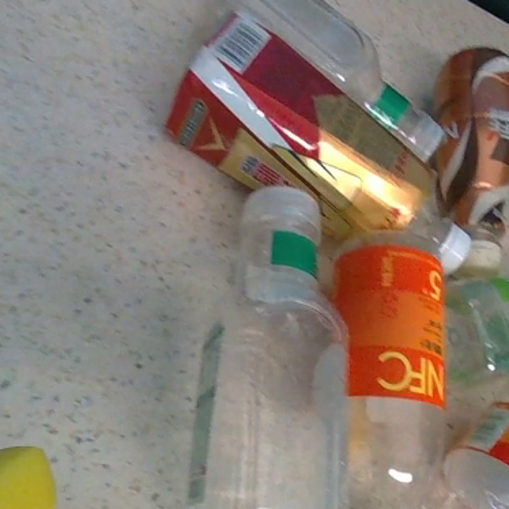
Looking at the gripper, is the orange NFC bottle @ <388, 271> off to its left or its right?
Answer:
Right.
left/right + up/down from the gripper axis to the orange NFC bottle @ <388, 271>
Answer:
Right by 3.6 cm / down by 3.8 cm.
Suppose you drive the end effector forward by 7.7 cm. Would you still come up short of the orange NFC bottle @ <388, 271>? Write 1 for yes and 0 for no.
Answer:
1
